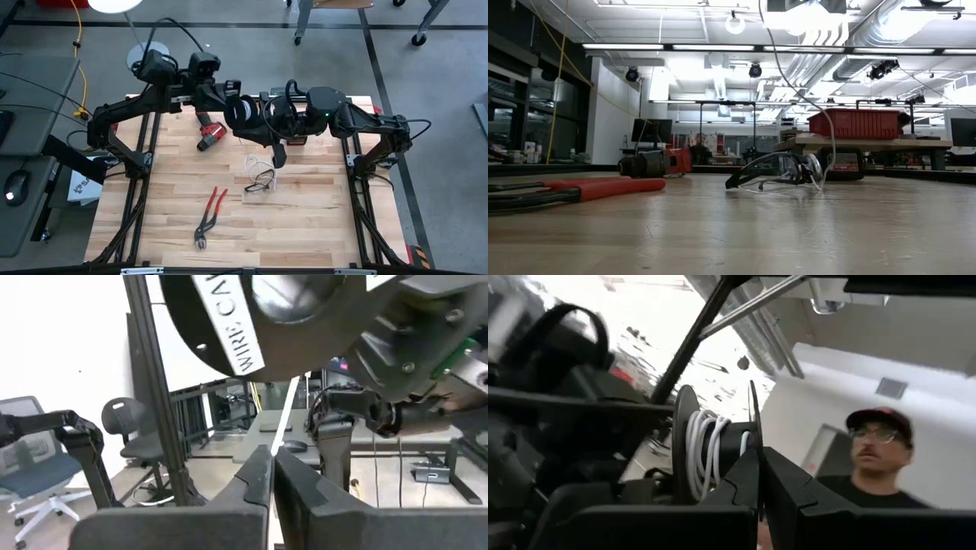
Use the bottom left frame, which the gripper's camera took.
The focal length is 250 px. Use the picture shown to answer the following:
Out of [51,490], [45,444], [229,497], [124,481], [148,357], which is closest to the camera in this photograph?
[229,497]

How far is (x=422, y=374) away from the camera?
112 mm

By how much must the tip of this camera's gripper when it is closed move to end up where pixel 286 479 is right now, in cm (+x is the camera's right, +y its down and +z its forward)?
(0.1, 0.2, -3.2)

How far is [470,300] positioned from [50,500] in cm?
283.9

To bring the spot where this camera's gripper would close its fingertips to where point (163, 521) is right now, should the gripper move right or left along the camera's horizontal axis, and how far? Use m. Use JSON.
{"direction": "left", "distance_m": 0.023}

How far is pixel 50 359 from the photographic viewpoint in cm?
228.8

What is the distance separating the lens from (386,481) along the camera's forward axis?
2238 millimetres

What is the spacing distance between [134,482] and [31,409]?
1150 millimetres

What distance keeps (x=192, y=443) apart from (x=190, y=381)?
33.77 inches

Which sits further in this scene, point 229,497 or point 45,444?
point 45,444

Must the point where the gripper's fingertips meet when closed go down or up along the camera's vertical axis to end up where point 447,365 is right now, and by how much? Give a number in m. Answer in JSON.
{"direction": "up", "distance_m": 0.040}

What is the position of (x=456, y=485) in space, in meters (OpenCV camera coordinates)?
(1.730, 0.608, 2.026)

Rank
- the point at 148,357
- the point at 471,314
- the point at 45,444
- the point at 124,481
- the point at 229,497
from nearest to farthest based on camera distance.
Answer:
the point at 229,497 → the point at 471,314 → the point at 148,357 → the point at 45,444 → the point at 124,481

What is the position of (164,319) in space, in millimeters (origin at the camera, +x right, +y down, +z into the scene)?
(-876, -976, 2536)

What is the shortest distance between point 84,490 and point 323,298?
117.15 inches

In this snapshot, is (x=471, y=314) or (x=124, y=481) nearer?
(x=471, y=314)

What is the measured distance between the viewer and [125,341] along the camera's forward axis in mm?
2794

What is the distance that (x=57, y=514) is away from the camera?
223.7 cm

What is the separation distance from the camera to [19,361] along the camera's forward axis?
2.128 metres

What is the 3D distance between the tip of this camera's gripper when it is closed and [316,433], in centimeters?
40.9

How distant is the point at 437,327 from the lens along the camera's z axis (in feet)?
0.351

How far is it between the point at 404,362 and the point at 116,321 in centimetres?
319.1

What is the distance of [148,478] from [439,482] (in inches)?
107.56

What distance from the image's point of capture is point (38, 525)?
2.109 metres

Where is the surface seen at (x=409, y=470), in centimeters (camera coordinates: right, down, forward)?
(153.8, 54.6, 233.7)

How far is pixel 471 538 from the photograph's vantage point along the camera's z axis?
3.6 cm

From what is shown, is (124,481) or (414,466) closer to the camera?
(414,466)
